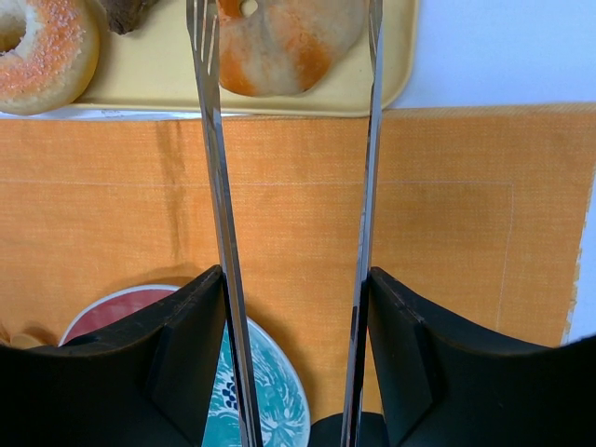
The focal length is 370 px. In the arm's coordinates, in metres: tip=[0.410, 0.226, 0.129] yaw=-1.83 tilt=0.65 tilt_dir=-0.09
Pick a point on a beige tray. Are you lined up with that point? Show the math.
Beige tray: at (143, 74)
Where the gripper would land if lowered straight down: (318, 214)
Gap right in the picture ~ -0.126 m
Gap up in the picture ~ 0.100 m
Picture right, in the arm's axes = (cos(yaw), sin(yaw)) = (cos(-1.83), sin(-1.83)) = (-0.256, -0.967)
Picture up, in the arm's axes = (-sin(yaw), cos(yaw)) = (0.967, -0.256)
Move = gap right * picture right + gap up * picture up = -0.126 * (-0.256, -0.967) + 0.100 * (0.967, -0.256) = (0.129, 0.096) m
New position = tip + move = (0.410, 0.226) + (0.129, 0.096) = (0.539, 0.322) m
Distance to move = sqrt(0.129**2 + 0.096**2) = 0.161 m
Lined up (within 0.02 m)? 0.161 >= 0.02, so no
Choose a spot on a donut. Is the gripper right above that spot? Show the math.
Donut: at (48, 36)
Where the gripper would land if lowered straight down: (318, 214)
Gap right in the picture ~ -0.169 m
Gap up in the picture ~ 0.118 m
Picture right, in the arm's axes = (cos(yaw), sin(yaw)) = (cos(-1.83), sin(-1.83)) = (-0.256, -0.967)
Picture up, in the arm's axes = (-sin(yaw), cos(yaw)) = (0.967, -0.256)
Move = gap right * picture right + gap up * picture up = -0.169 * (-0.256, -0.967) + 0.118 * (0.967, -0.256) = (0.157, 0.133) m
New position = tip + move = (0.410, 0.226) + (0.157, 0.133) = (0.567, 0.359) m
Distance to move = sqrt(0.157**2 + 0.133**2) = 0.206 m
Lined up (within 0.02 m)? 0.206 >= 0.02, so no
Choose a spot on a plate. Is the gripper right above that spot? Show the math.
Plate: at (284, 413)
Where the gripper would land if lowered straight down: (318, 214)
Gap right in the picture ~ -0.025 m
Gap up in the picture ~ -0.160 m
Picture right, in the arm's axes = (cos(yaw), sin(yaw)) = (cos(-1.83), sin(-1.83)) = (-0.256, -0.967)
Picture up, in the arm's axes = (-sin(yaw), cos(yaw)) = (0.967, -0.256)
Move = gap right * picture right + gap up * picture up = -0.025 * (-0.256, -0.967) + (-0.160) * (0.967, -0.256) = (-0.148, 0.065) m
New position = tip + move = (0.410, 0.226) + (-0.148, 0.065) = (0.262, 0.291) m
Distance to move = sqrt((-0.148)**2 + 0.065**2) = 0.162 m
Lined up (within 0.02 m)? 0.162 >= 0.02, so no
